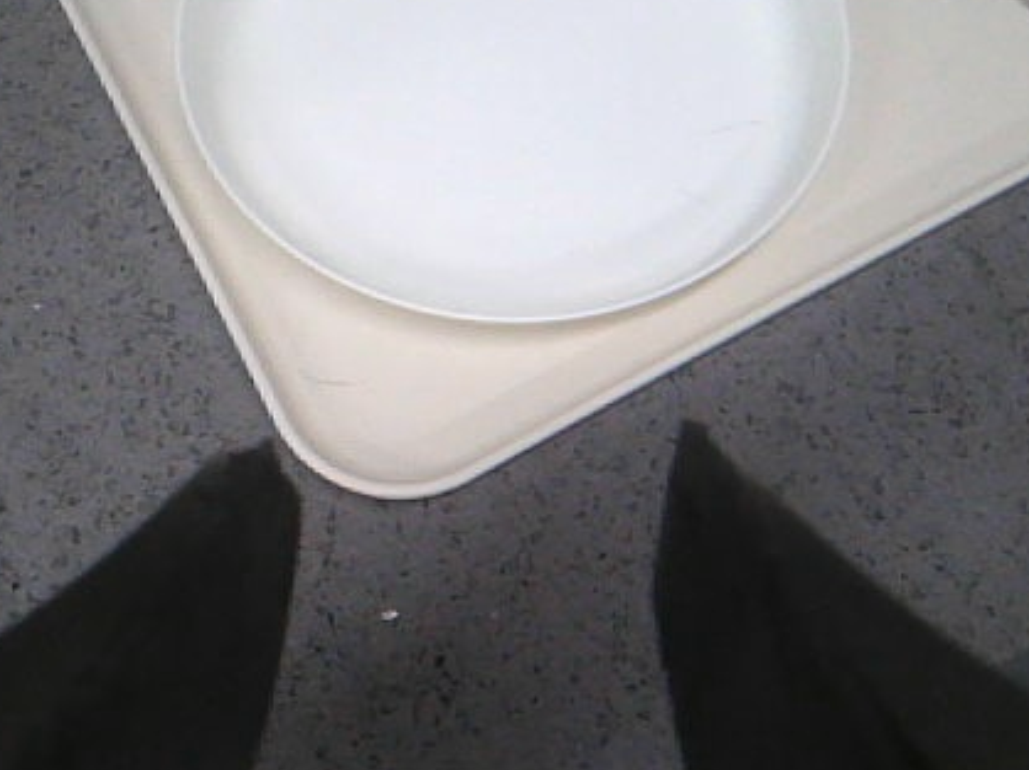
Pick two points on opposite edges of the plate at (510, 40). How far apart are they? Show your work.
True size: about 18.4 cm
Opposite edges: (178, 51), (845, 51)
Size in pixels = 845 - 178 = 667 px
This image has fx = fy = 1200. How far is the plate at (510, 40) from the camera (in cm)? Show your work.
Depth = focal length * true size / size in pixels = 1200 * 18.4 / 667 = 33.1 cm
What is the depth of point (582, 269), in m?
0.318
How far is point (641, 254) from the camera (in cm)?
31.9
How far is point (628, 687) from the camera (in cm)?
27.4
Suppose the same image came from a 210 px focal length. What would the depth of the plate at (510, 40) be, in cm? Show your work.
Depth = focal length * true size / size in pixels = 210 * 18.4 / 667 = 5.8 cm
